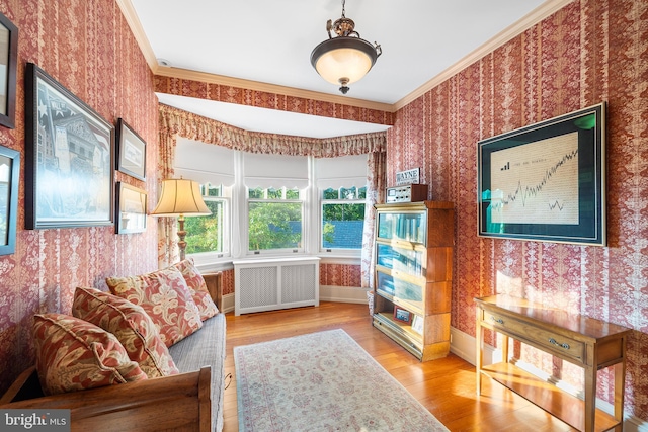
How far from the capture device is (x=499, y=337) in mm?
2254

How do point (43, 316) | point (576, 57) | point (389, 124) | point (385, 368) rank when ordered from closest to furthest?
point (43, 316) < point (576, 57) < point (385, 368) < point (389, 124)

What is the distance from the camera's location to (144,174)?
228cm

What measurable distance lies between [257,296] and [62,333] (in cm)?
289

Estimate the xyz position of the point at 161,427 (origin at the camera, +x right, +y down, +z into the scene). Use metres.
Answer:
(-0.49, 0.63, 0.82)

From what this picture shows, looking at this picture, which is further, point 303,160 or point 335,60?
point 303,160

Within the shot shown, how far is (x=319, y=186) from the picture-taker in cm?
429

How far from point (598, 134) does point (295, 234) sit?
3.46 metres

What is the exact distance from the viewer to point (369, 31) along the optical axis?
7.04ft

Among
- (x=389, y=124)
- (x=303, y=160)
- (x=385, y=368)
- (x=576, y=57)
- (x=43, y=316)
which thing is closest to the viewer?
(x=43, y=316)

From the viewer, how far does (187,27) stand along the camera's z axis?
2094 mm

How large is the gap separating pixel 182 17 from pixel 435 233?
2.67m

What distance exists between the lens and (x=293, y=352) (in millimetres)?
2582

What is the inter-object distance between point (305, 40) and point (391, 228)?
1.99m

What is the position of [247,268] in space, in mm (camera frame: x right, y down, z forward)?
(-1017, 701, 3639)

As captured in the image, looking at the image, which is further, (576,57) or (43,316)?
(576,57)

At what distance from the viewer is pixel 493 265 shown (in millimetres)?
2301

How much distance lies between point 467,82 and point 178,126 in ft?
10.1

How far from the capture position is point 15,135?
3.01 ft

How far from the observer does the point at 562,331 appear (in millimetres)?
1486

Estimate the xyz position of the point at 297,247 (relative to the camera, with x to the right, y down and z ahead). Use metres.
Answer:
(-0.42, 0.49, 4.28)

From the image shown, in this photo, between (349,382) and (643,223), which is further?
(349,382)

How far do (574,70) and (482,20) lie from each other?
73 cm
